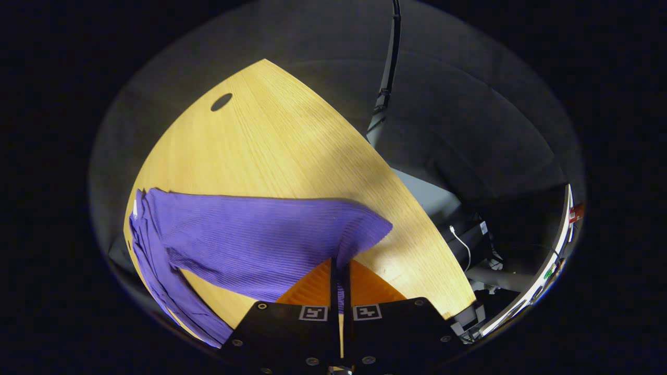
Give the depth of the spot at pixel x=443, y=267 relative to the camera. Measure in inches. The estimated depth of the spot at pixel x=443, y=267 from the camera is 5.0 in.
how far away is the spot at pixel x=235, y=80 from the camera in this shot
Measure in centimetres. Along the camera's viewing axis, the spot at pixel x=235, y=80 is 26.1 cm out.
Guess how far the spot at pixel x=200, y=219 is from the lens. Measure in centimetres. The camera sees the spot at pixel x=200, y=219 at a depth of 17.5 cm.
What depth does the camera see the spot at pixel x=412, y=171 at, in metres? Along the camera's viewing axis, the spot at pixel x=412, y=171 is 0.899 m out.
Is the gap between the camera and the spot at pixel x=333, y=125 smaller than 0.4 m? Yep
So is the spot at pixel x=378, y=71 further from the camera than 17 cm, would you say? Yep
